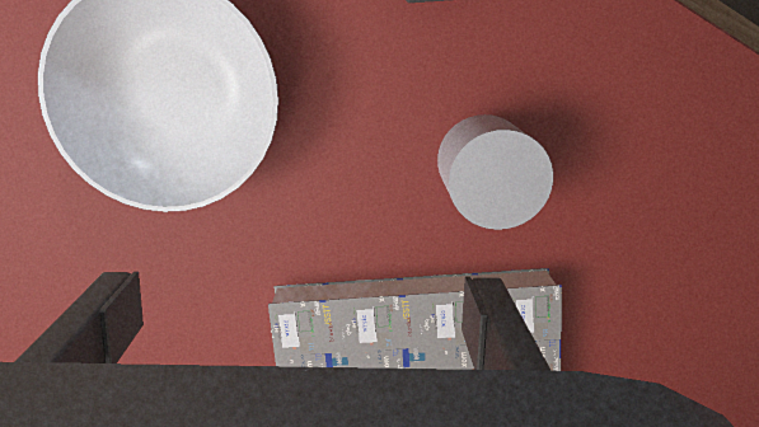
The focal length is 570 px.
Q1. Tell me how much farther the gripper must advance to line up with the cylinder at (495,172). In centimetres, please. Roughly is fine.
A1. 23 cm

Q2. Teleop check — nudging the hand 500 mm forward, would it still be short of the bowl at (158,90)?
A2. No

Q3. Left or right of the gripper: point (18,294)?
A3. Left

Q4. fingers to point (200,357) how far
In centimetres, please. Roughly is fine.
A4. 36 cm

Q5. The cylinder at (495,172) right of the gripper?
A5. Yes

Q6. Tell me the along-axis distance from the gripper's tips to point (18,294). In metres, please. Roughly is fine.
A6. 0.28 m

